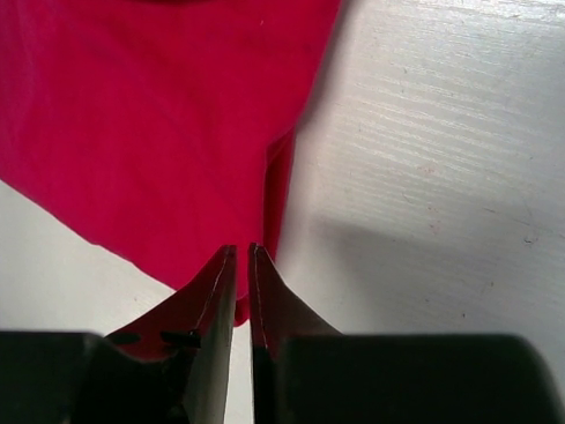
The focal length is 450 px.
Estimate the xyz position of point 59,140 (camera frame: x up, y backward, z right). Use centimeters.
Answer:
(4.0, -24.3, -12.3)

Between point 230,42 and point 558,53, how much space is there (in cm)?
10.8

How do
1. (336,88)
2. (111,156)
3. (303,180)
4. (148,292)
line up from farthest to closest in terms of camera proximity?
(148,292) → (111,156) → (303,180) → (336,88)

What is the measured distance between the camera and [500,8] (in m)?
0.14

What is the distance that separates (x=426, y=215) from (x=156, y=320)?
117mm

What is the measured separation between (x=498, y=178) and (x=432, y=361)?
0.444 feet

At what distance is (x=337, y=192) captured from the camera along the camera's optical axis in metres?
0.18

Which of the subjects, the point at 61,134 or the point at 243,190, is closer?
the point at 243,190

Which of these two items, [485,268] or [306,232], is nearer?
[485,268]

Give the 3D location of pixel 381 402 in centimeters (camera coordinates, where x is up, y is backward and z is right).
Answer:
(-1.3, -3.1, 0.7)

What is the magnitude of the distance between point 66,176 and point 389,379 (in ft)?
0.84

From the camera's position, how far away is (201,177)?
197 mm

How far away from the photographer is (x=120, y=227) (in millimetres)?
237

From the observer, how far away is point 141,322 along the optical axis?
0.271ft

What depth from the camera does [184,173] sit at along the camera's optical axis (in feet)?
0.67

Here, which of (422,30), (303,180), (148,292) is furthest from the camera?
(148,292)

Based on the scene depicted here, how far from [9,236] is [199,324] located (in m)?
0.34

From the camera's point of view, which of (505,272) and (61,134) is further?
(61,134)

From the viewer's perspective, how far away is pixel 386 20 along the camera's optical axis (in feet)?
0.50

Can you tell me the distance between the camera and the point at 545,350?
0.532ft

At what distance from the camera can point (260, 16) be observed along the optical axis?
0.16 m

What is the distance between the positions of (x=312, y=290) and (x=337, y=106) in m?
0.08

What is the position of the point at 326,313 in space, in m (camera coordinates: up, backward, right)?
(-0.046, -0.209, 0.020)
